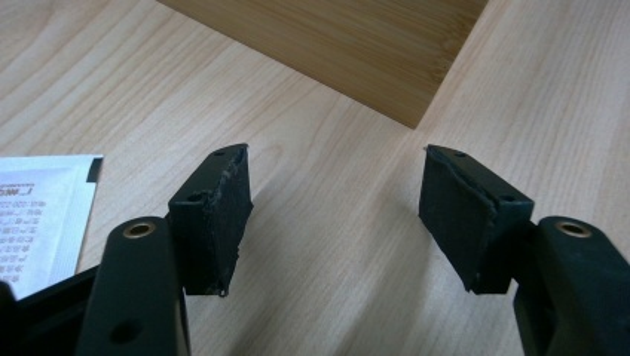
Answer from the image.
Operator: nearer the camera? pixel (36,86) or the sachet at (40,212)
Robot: The sachet at (40,212).
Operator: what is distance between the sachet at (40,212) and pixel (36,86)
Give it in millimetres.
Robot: ~55 mm.
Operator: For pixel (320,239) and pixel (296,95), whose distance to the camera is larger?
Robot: Pixel (296,95).
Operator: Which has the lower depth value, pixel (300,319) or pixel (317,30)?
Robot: Pixel (300,319).
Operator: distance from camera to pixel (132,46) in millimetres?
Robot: ~136 mm.
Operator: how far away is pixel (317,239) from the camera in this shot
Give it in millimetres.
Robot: ~102 mm.
